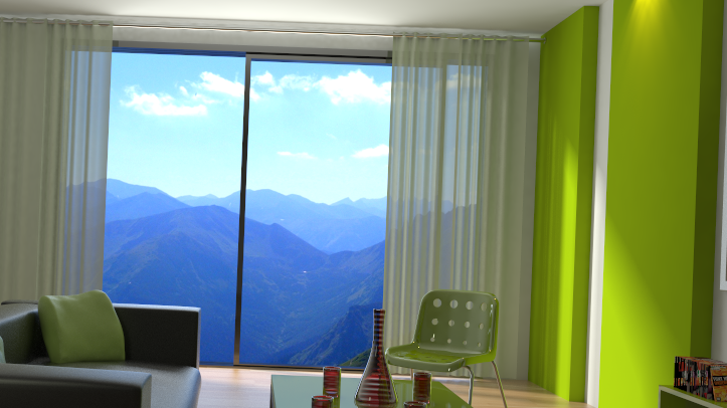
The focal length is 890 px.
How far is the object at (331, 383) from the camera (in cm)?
375.7
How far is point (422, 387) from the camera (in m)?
3.660
